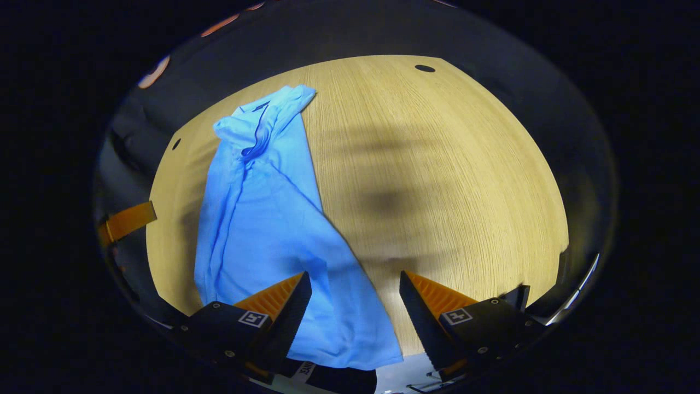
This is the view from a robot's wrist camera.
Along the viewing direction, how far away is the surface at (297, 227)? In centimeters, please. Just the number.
18.1
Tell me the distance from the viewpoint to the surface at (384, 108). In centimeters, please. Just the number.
23.9
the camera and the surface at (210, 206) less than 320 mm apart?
yes
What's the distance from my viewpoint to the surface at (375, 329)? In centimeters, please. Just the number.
13.6
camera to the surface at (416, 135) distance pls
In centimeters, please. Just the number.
21.2
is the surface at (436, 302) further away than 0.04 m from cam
yes
